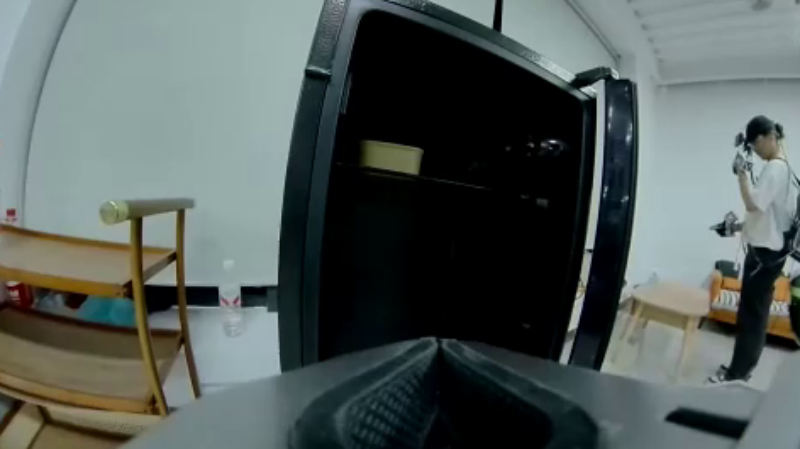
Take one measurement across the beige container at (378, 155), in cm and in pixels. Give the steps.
Real span ~ 8.6 cm
Edges: (362, 152), (418, 161)
Span in the image = sqrt((418 - 362)**2 + (161 - 152)**2) = 57 px
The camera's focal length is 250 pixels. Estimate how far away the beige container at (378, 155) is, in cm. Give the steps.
Distance = focal length * real span / span in the image = 250 * 8.6 / 57 = 37.7 cm
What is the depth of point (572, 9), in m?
1.610
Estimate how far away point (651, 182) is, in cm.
238.6
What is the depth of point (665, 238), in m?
2.443
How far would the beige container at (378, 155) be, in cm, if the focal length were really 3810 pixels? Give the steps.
Distance = focal length * real span / span in the image = 3810 * 8.6 / 57 = 574.8 cm
